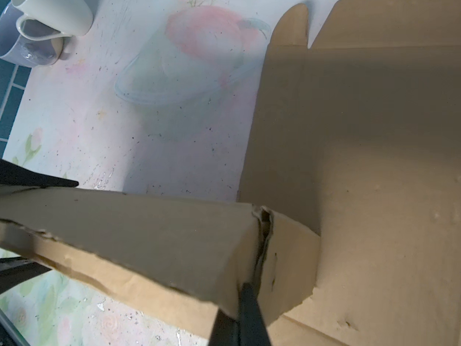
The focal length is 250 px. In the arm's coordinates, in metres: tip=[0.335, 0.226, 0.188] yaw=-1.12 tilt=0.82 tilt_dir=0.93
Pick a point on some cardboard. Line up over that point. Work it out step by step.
Cardboard: pixel (414, 148)
Spot straight below the gripper: (310, 248)
Offset right in the image ~ 0.099 m
Offset up in the image ~ 0.084 m
Image right, in the arm's axes = (cos(yaw), sin(yaw)) = (cos(-1.12), sin(-1.12)) = (0.436, -0.900)
Image up, in the arm's axes = (-sin(yaw), cos(yaw)) = (0.900, 0.436)
Move = offset right * image right + offset up * image up = 0.099 * (0.436, -0.900) + 0.084 * (0.900, 0.436) = (0.119, -0.052) m
Goal = tip + move = (0.335, 0.226) + (0.119, -0.052) = (0.454, 0.174) m
Distance to move = sqrt(0.119**2 + (-0.052)**2) = 0.130 m
Already lined up (within 0.02 m)? 0.130 >= 0.02, so no
